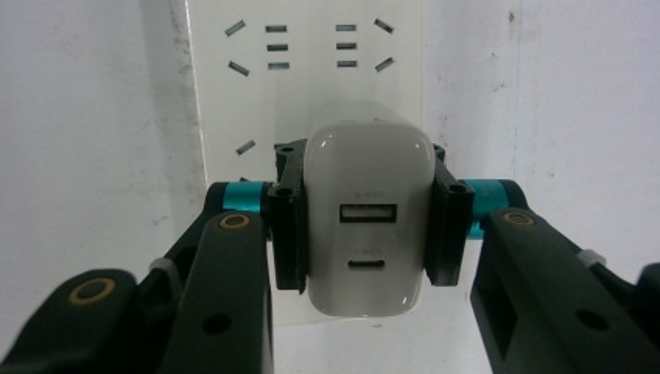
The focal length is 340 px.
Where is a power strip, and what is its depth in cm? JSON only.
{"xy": [312, 70], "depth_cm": 12.5}
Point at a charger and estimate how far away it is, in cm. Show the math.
Position in the image: (365, 226)
Opposite edges: (308, 219), (427, 219)
Span in pixels = 427 - 308 = 119 px
Real span ≈ 3.0 cm
Distance = focal length · real span / span in pixels = 340 · 3.0 / 119 = 8.6 cm
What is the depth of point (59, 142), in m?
0.145
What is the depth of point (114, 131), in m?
0.147
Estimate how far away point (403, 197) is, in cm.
8.3
